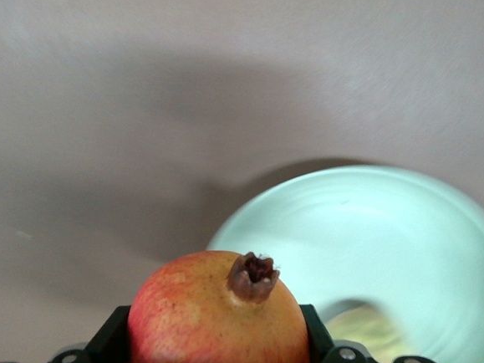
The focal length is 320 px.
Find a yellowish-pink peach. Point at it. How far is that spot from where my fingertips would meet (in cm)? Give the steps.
Where the fingertips would meet: at (216, 315), depth: about 16.4 cm
Yellowish-pink peach: at (374, 329), depth: about 25.1 cm
Forward = object depth - fingertip depth = 25.1 - 16.4 = 8.7 cm
Right of the fingertips: about 11.8 cm
Down from the fingertips: about 4.3 cm
Total distance = sqrt(forward^2 + right^2 + down^2) = sqrt(8.7^2 + 11.8^2 + 4.3^2) = 15.3 cm
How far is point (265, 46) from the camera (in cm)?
22.1
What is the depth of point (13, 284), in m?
0.318
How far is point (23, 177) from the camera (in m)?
0.279
